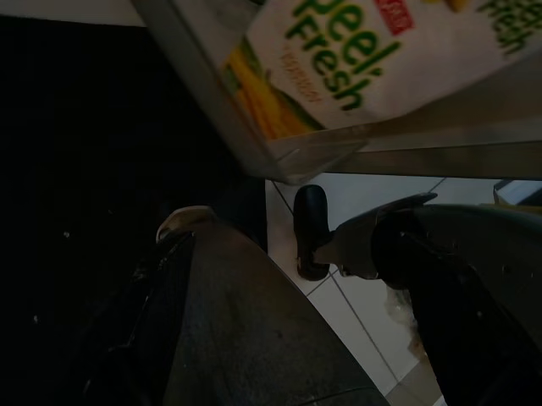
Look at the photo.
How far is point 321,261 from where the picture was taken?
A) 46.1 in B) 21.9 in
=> B
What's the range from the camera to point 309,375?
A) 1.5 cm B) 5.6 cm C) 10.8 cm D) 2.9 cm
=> C
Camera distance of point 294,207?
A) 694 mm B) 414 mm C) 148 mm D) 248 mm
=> A
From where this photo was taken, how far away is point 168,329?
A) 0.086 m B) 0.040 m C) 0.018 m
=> A
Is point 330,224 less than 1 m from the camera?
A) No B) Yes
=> B
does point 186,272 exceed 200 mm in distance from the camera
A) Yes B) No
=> B
